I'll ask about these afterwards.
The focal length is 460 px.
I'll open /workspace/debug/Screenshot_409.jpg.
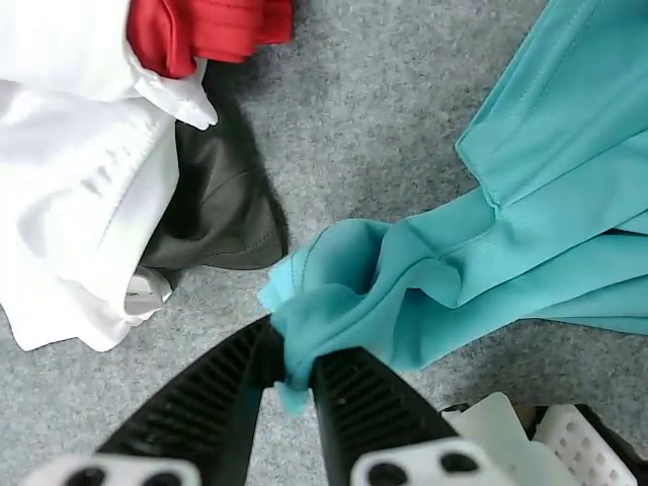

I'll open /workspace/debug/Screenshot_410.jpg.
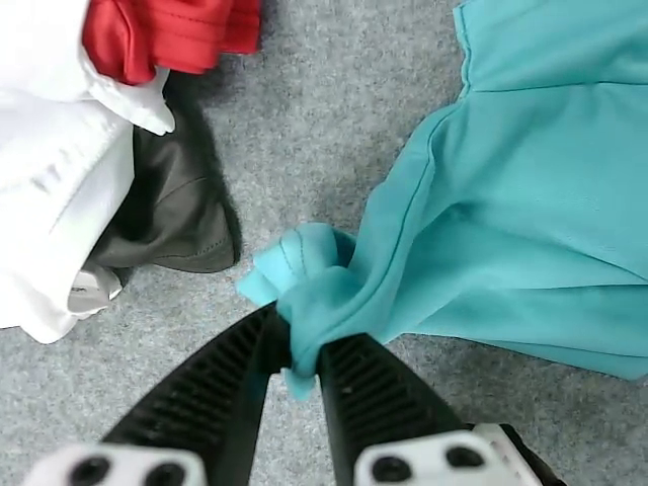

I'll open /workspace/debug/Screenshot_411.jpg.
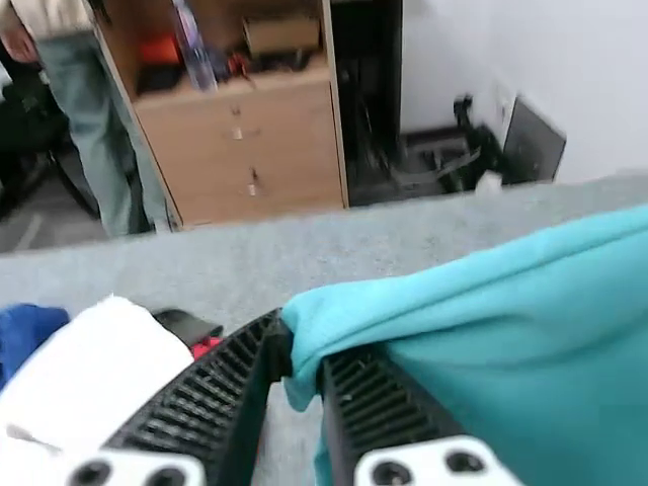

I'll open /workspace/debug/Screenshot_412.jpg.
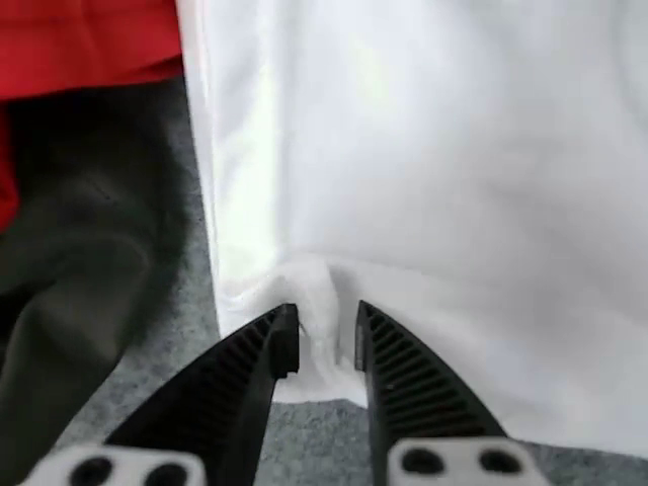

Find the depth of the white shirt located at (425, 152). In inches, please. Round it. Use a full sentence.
The distance between the camera and the white shirt located at (425, 152) comes out to 5 inches.
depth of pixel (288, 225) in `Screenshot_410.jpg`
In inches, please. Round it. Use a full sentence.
The camera is separated from pixel (288, 225) in `Screenshot_410.jpg` by 10 inches.
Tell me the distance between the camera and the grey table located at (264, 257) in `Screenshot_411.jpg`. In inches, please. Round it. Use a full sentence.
The distance between the lens and the grey table located at (264, 257) in `Screenshot_411.jpg` is 20 inches.
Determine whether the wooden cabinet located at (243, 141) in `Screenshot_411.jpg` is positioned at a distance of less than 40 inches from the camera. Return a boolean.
false
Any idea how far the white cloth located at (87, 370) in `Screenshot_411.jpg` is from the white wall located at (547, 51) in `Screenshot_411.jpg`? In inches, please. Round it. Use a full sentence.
The distance separating the white cloth located at (87, 370) in `Screenshot_411.jpg` and the white wall located at (547, 51) in `Screenshot_411.jpg` is roughly 52 inches.
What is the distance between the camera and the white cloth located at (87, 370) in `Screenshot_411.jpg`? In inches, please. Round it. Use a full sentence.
The distance from the camera to the white cloth located at (87, 370) in `Screenshot_411.jpg` is 15 inches.
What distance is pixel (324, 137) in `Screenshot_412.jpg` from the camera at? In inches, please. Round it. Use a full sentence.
The depth at pixel (324, 137) in `Screenshot_412.jpg` is 5 inches.
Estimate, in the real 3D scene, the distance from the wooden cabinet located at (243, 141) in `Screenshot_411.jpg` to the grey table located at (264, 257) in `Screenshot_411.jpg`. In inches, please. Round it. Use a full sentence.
Measured point to point, the wooden cabinet located at (243, 141) in `Screenshot_411.jpg` and the grey table located at (264, 257) in `Screenshot_411.jpg` are 33 inches apart.
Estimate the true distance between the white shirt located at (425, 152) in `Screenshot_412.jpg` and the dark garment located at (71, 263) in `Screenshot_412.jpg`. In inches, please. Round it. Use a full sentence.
The distance of the white shirt located at (425, 152) in `Screenshot_412.jpg` from the dark garment located at (71, 263) in `Screenshot_412.jpg` is about 4 inches.
